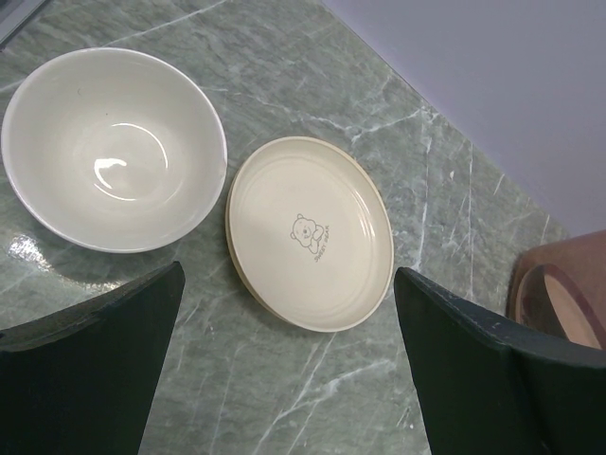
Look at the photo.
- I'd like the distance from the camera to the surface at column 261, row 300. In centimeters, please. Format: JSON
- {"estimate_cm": 31.8}
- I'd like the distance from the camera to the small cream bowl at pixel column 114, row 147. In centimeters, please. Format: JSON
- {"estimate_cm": 25.4}
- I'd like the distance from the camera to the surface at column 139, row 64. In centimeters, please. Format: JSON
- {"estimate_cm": 21.6}
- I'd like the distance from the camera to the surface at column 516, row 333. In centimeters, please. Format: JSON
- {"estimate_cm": 8.2}
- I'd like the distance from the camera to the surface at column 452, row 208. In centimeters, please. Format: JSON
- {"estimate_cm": 54.9}
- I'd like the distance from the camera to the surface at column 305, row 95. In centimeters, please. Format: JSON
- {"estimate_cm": 44.5}
